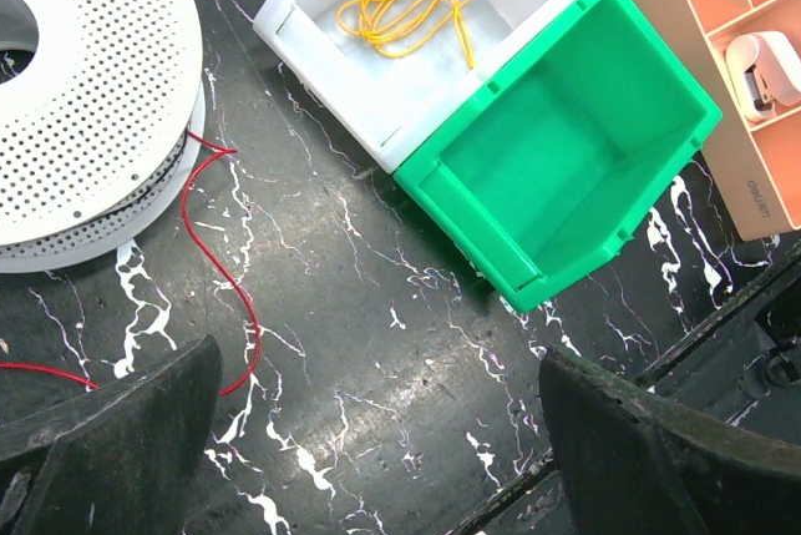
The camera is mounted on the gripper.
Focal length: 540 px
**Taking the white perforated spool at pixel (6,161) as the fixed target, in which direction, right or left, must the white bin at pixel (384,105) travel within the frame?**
left

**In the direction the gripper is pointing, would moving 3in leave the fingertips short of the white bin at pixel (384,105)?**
yes

